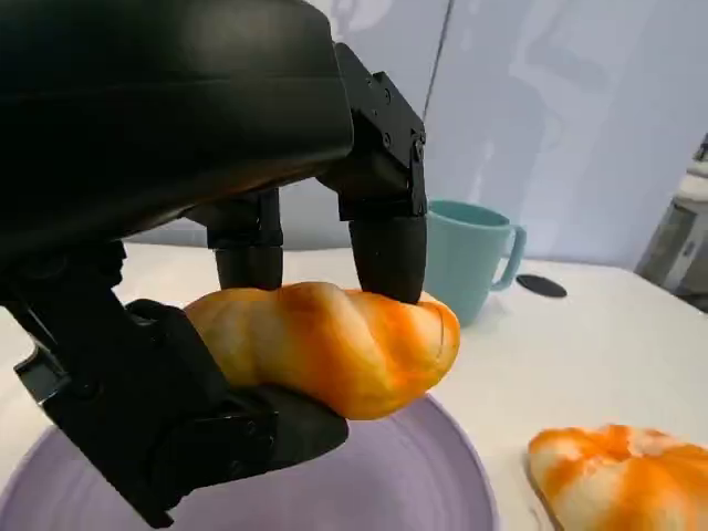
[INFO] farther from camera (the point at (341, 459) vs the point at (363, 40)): the point at (363, 40)
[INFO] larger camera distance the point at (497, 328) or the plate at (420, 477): the point at (497, 328)
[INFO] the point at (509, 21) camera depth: 0.411 meters
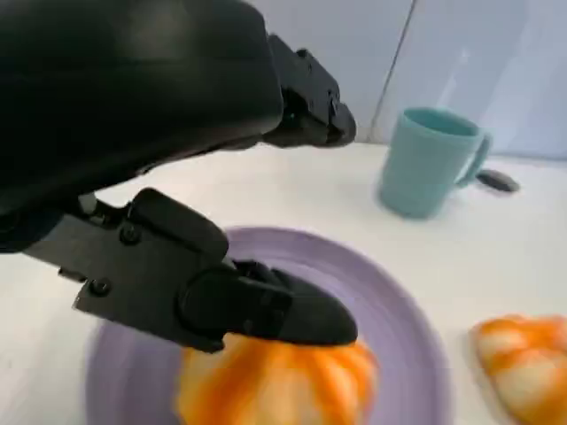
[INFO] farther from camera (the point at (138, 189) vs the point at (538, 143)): the point at (538, 143)
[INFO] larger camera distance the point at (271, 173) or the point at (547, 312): the point at (271, 173)
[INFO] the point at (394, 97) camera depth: 0.431 meters
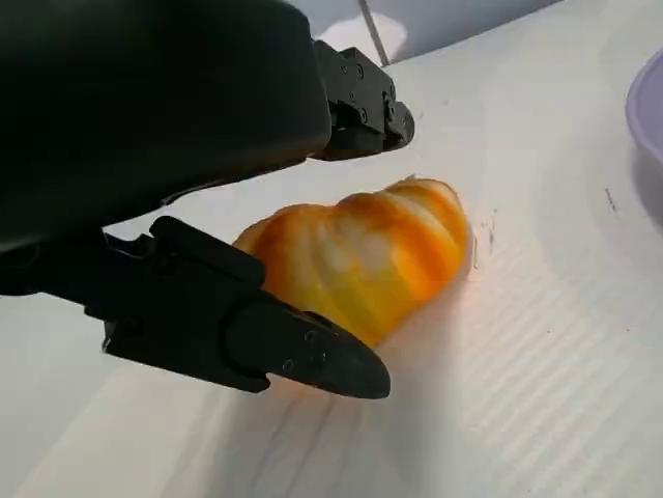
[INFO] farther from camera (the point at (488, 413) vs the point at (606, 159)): the point at (606, 159)
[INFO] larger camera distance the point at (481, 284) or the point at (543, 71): the point at (543, 71)
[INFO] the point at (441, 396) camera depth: 0.122 meters
